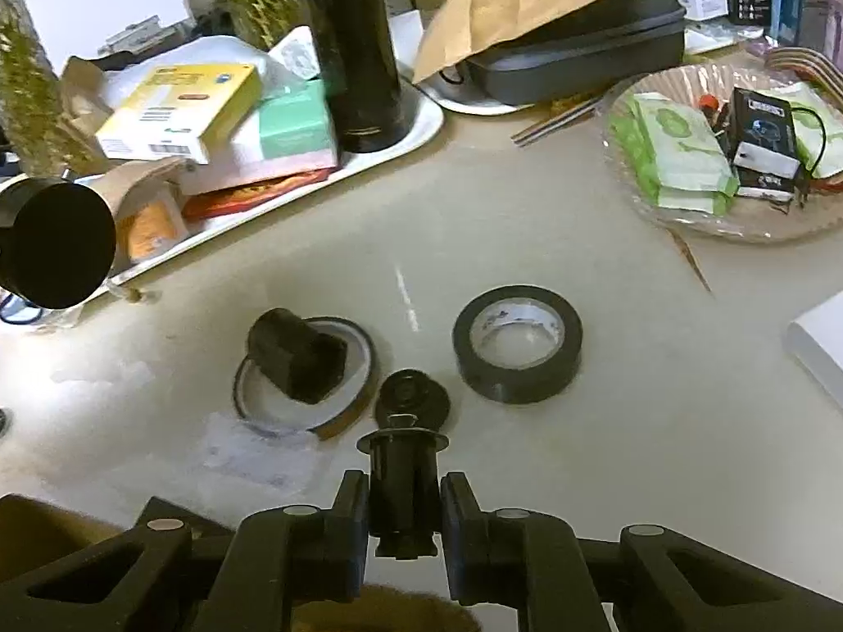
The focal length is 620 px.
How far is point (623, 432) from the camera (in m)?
0.31
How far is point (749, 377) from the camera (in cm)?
30.9
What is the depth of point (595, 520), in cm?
27.9
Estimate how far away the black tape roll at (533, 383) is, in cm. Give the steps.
Actual size ≈ 7.1 cm
Opposite edges: (453, 344), (581, 344)
Size in the image = 581 − 453 = 128 px
Distance = focal length × actual size / size in the image = 620 × 7.1 / 128 = 34.4 cm
